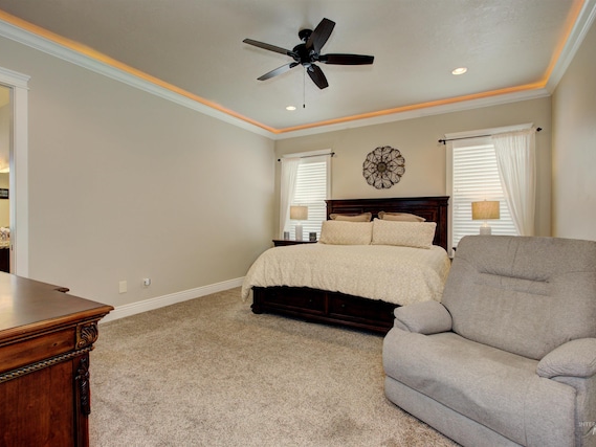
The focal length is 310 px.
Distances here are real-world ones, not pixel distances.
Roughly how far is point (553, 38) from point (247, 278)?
386cm

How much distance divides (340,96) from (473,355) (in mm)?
3578

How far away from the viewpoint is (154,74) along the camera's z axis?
3618 millimetres

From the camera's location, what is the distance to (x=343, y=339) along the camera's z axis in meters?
2.98

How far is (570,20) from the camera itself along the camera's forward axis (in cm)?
265

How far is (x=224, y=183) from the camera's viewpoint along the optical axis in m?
4.95

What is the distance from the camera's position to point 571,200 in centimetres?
313

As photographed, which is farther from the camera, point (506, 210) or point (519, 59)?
point (506, 210)

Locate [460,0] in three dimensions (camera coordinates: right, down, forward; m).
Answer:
(1.24, -1.71, 2.39)

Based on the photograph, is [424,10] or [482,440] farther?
[424,10]

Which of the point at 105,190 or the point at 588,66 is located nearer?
the point at 588,66

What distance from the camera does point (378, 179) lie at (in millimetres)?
5040

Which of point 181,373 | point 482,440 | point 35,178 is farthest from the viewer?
point 35,178

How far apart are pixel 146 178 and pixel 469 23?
3.71 meters

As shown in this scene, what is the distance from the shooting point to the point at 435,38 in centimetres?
289

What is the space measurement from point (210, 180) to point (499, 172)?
4.03 m

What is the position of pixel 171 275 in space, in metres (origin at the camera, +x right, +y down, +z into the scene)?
(-1.69, 0.70, 4.11)

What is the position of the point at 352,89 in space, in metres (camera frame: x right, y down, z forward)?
(0.70, -1.73, 4.01)

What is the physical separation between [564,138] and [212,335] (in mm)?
4224

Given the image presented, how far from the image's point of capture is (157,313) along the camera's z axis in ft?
12.1

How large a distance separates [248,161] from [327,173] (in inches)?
55.1

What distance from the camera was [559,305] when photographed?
171cm

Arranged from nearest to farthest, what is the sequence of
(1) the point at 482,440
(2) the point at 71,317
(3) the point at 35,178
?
1. (2) the point at 71,317
2. (1) the point at 482,440
3. (3) the point at 35,178
